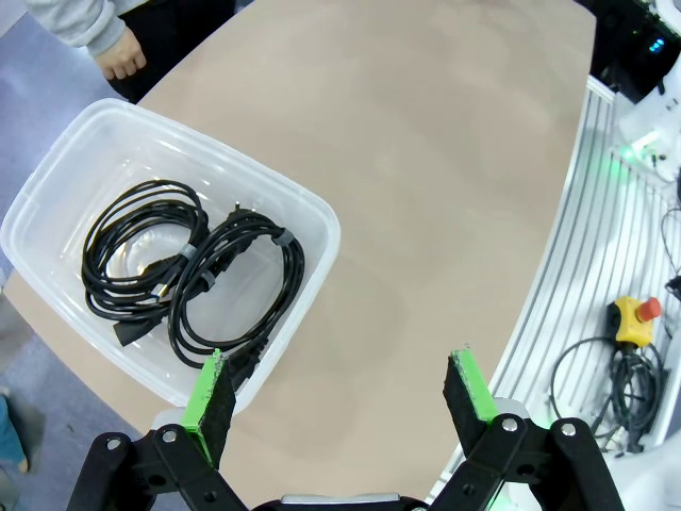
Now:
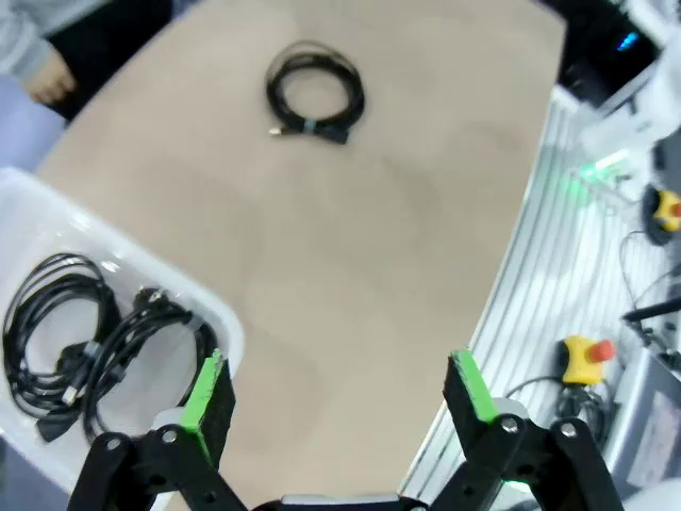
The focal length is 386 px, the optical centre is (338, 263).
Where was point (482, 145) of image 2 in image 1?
[532, 112]
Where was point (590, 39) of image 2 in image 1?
[621, 42]
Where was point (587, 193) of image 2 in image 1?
[628, 172]
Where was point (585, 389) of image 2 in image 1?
[637, 352]
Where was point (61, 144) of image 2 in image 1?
[147, 99]
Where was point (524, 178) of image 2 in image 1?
[570, 141]
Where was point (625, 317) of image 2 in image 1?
[669, 285]
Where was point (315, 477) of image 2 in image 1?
[392, 402]
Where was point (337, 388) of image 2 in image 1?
[415, 312]
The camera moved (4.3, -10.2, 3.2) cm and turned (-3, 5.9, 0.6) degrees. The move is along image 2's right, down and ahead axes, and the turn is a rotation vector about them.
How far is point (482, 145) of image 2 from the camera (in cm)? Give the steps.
Same point in image 1: (532, 112)
Lens distortion: too large to triangulate
Depth ≈ 51.5 cm
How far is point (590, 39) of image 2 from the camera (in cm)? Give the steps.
Same point in image 1: (621, 42)
Lens distortion: too large to triangulate
Depth ≈ 131.8 cm
